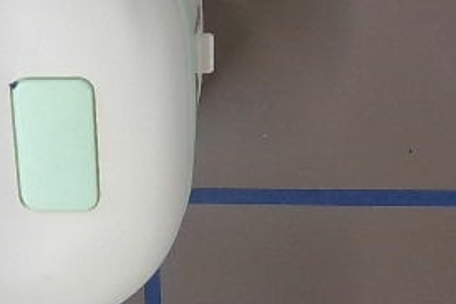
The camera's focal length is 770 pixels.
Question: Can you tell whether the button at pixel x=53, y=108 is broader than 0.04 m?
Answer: No

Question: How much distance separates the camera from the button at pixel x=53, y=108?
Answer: 0.24 m

